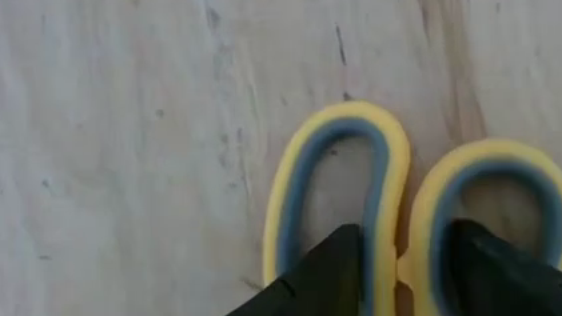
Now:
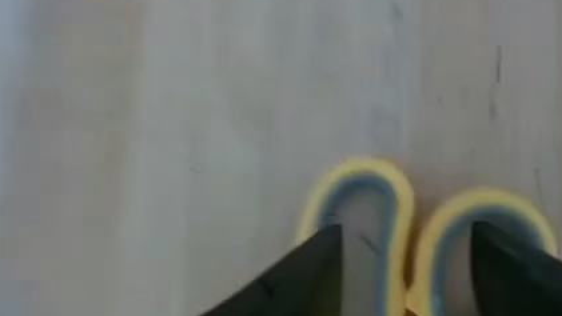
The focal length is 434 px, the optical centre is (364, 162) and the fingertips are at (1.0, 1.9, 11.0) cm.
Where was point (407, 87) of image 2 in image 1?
[247, 97]
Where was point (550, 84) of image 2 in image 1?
[402, 47]
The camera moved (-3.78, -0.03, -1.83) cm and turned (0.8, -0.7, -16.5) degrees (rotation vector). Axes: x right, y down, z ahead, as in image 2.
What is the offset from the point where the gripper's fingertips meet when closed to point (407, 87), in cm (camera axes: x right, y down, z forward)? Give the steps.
Match in image 1: (247, 97)
Lens distortion: small
Corrected for the turn = (247, 97) rotated by (-0.8, 0.7, 16.5) degrees = (275, 74)
Shift in x = 275 - 407 = -132 px
Pixels from centre = 275 - 364 = -89 px
Depth = (focal length * move right - pixels from centre * move ahead) / shift = (434 * (-3.78) - (-89) * (-1.83)) / (-132) = (-1640.52 - 162.87) / (-132) = -1803.39 / (-132) = 13.7 cm
Right of the camera = (x - centre x) * depth / focal length = (407 - 364) * 13.7 / 434 = 1.4 cm
Down from the camera = (y - centre y) * depth / focal length = (87 - 162) * 13.7 / 434 = -2.4 cm
Offset = (right, down, depth) - fingertips = (1.4, -2.4, 13.7) - (1.0, 1.9, 11.0) = (0.4, -4.3, 2.7) cm
Between the fingers? no
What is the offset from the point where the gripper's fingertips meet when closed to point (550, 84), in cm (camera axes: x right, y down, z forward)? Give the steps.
Match in image 1: (402, 47)
Lens distortion: small
Corrected for the turn = (402, 47) rotated by (-0.8, 0.7, 16.5) degrees = (437, 69)
Shift in x = 437 - 550 = -113 px
Pixels from centre = 437 - 364 = 73 px
Depth = (focal length * move right - pixels from centre * move ahead) / shift = (434 * (-3.78) - 73 * (-1.83)) / (-113) = (-1640.52 - (-133.59)) / (-113) = -1506.93 / (-113) = 13.3 cm
Right of the camera = (x - centre x) * depth / focal length = (550 - 364) * 13.3 / 434 = 5.7 cm
Down from the camera = (y - centre y) * depth / focal length = (84 - 162) * 13.3 / 434 = -2.4 cm
Offset = (right, down, depth) - fingertips = (5.7, -2.4, 13.3) - (1.0, 1.9, 11.0) = (4.7, -4.3, 2.3) cm
Between the fingers? no
